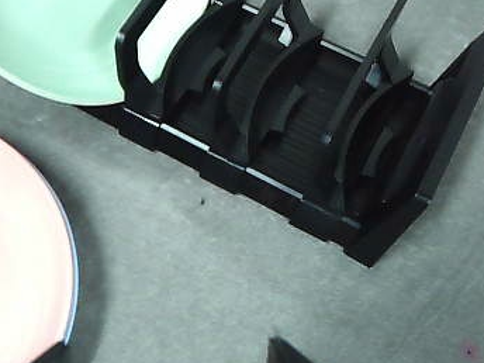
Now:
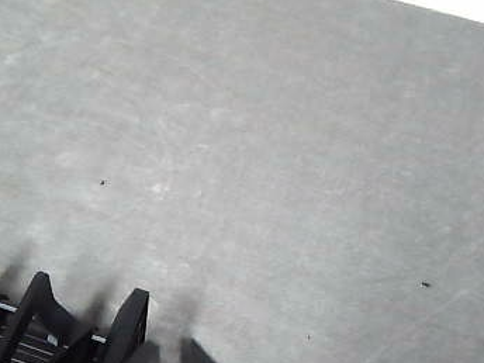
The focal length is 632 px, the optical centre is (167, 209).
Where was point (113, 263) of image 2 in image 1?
[416, 31]
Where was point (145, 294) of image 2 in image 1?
out of view
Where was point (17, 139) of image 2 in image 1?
out of view
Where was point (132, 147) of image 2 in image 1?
out of view
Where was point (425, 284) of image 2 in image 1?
out of view
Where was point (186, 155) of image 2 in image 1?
out of view
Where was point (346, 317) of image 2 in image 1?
out of view
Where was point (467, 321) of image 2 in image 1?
out of view
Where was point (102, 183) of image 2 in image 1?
out of view
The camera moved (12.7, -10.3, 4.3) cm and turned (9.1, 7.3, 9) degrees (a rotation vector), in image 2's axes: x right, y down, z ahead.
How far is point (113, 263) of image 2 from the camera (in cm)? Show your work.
In image 1: (416, 31)
Lens distortion: small
Without the rotation = (416, 31) rotated by (-9.1, -7.3, -9) degrees = (300, 112)
Disparity in x = 300 − 113 = 187 px
Pixels from centre = 300 − 167 = 133 px
Depth = (focal length × move right − pixels from centre × move ahead) / disparity = (632 × 12.7 − 133 × 4.3) / 187 = (8026.4 − 571.9) / 187 = 7454.5 / 187 = 39.9 cm
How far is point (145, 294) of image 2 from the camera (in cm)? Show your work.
In image 1: out of view, so can't triangulate
Depth by eye ≈ 31.2 cm
